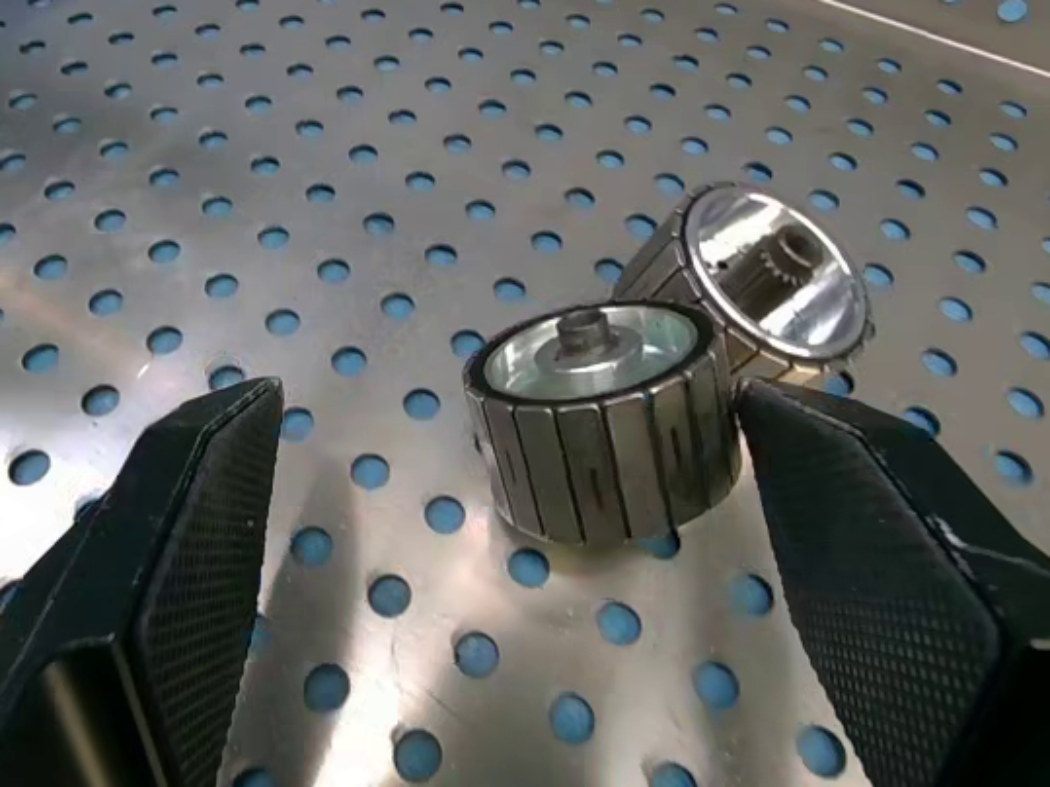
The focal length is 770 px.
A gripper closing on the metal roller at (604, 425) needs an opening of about 0.03 meters.
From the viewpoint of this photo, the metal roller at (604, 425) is 0.09 meters away.
